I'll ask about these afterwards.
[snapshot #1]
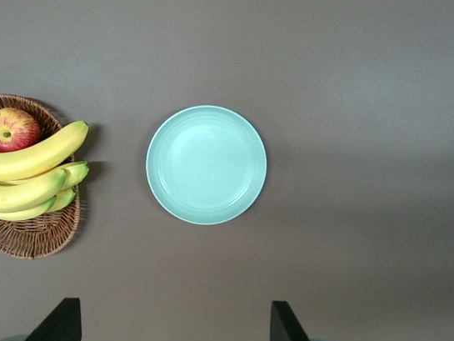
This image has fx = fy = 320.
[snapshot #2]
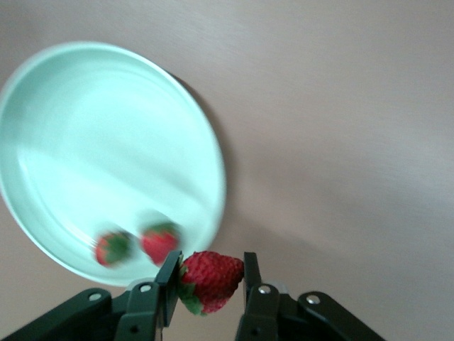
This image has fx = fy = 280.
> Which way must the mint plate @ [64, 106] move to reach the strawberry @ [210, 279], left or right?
Right.
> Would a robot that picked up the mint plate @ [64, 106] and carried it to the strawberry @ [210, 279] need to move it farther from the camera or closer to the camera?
Closer.
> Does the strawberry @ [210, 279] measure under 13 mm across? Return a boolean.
False
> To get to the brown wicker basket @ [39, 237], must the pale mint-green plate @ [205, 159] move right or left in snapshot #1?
Left.
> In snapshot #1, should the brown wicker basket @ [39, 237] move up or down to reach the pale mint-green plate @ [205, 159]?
Up.
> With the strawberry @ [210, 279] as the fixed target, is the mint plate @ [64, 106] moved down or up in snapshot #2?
Down.
